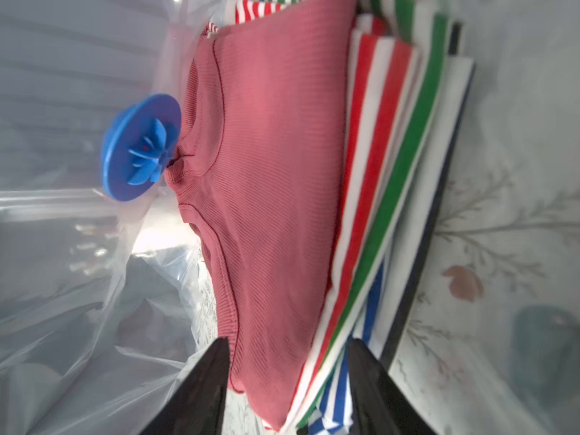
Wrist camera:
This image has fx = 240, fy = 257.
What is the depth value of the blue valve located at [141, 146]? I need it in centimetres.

10.7

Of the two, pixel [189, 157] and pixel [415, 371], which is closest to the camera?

pixel [415, 371]

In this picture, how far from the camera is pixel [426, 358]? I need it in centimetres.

9.3

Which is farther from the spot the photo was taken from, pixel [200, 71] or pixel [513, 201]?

pixel [200, 71]

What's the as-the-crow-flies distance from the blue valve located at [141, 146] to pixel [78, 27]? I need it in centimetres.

32.3

